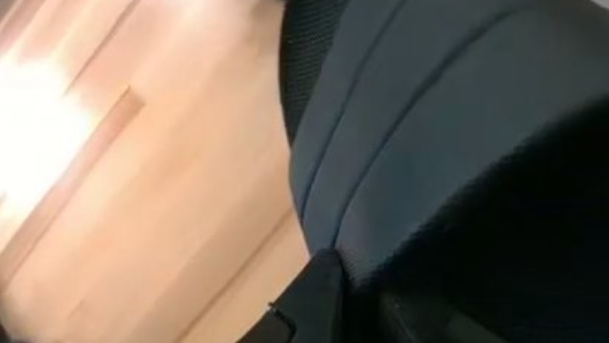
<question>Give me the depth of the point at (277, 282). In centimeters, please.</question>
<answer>29.5 centimeters</answer>
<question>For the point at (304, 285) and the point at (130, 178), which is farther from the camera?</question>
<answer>The point at (130, 178)</answer>
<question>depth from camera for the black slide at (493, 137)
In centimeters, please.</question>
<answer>8.4 centimeters</answer>
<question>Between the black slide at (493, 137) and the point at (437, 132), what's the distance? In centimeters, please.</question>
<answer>1.1 centimeters</answer>
